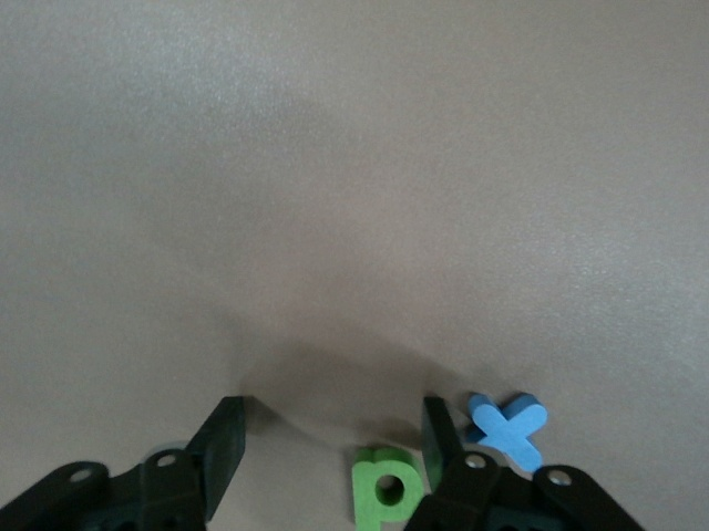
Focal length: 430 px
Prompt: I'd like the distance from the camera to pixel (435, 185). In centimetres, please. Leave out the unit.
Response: 13.7

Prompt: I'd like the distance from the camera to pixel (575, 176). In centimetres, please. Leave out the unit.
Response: 13.4

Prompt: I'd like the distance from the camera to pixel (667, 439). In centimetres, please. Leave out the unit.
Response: 14.4

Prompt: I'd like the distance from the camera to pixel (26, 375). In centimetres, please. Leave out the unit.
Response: 15.6

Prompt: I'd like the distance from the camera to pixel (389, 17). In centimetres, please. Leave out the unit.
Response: 13.1

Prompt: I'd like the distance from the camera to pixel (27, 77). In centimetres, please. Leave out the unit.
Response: 14.1

